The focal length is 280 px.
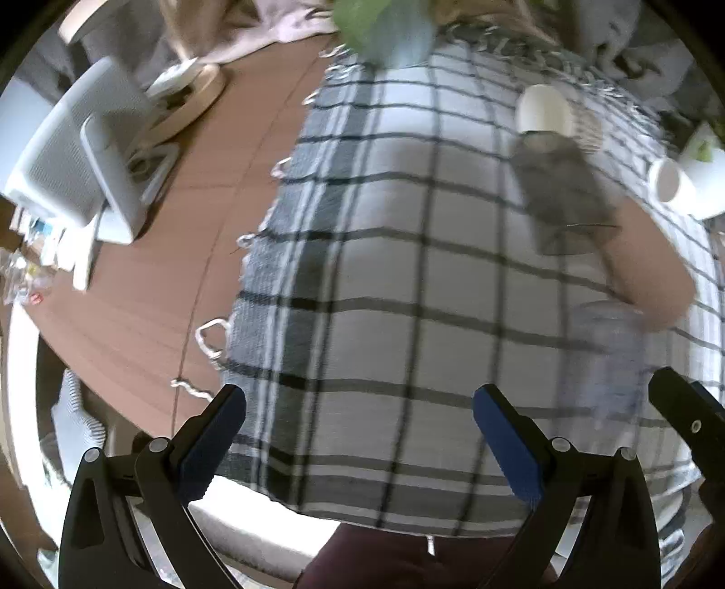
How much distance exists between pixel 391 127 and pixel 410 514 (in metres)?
0.319

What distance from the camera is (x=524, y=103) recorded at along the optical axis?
7.43 inches

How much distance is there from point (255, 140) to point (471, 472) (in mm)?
353

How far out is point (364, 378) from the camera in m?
0.176

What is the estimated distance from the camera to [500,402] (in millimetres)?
88

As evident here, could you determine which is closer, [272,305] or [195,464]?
[195,464]

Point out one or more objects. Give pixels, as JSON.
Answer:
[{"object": "white fan", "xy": [82, 154]}]

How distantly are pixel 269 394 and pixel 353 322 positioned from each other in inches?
3.03

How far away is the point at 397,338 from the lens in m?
0.180

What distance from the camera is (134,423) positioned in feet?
0.618

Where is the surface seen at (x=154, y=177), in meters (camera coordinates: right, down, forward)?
(-0.236, -0.150, 0.231)

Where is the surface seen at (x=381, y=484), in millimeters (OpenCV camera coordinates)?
(15, 119, 160)

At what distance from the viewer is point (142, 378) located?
0.195 meters

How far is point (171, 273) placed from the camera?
0.705 ft

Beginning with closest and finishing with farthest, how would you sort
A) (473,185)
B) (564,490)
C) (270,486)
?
(564,490), (270,486), (473,185)

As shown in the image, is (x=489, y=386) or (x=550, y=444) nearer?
(x=550, y=444)

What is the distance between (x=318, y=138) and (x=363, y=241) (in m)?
0.120

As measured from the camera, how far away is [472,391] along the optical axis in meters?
0.168
